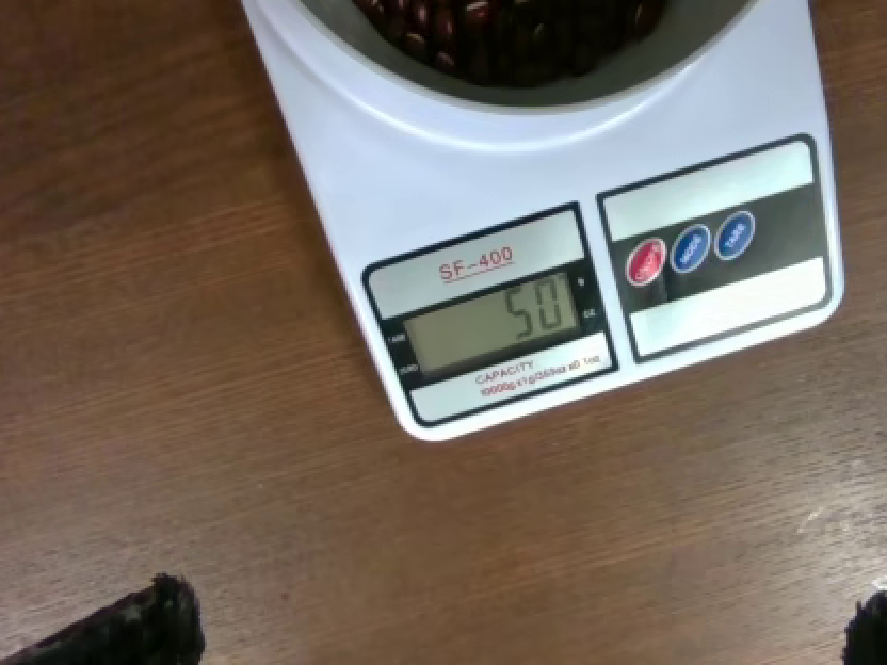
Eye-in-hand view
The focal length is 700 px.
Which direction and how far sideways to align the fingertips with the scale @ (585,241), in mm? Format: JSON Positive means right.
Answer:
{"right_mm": 15}
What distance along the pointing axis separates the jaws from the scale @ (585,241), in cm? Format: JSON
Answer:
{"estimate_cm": 13.8}
